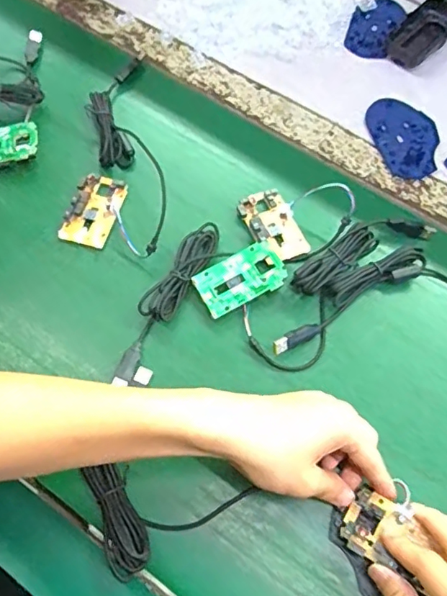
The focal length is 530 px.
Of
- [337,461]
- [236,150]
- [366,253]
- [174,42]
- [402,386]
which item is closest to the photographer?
[337,461]

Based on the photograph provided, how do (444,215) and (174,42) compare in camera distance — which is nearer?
(444,215)

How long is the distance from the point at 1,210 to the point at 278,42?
378 millimetres

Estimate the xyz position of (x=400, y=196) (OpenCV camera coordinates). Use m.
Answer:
(0.181, -0.104, 0.546)

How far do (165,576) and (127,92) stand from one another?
481 millimetres

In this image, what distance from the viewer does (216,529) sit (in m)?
0.401

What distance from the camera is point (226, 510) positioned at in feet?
1.334

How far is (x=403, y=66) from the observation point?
641 millimetres

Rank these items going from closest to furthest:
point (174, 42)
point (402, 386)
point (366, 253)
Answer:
1. point (402, 386)
2. point (366, 253)
3. point (174, 42)

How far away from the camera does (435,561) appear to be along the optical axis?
1.137ft

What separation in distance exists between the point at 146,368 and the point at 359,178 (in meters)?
0.293

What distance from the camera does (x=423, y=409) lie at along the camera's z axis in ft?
1.484

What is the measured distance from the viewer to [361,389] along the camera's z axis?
0.459m

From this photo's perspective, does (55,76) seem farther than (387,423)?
Yes

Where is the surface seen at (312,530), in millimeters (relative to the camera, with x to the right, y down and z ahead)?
(67, 176, 404)

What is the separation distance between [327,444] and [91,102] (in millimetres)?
430

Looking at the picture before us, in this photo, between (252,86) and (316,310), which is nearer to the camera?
(316,310)

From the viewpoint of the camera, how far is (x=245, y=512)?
1.334ft

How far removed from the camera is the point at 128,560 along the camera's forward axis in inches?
14.57

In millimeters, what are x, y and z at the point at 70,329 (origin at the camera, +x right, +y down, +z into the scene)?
(-135, 28, 470)

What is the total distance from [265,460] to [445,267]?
0.277 m

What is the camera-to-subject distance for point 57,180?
54.2cm

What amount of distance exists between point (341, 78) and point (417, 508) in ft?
1.560
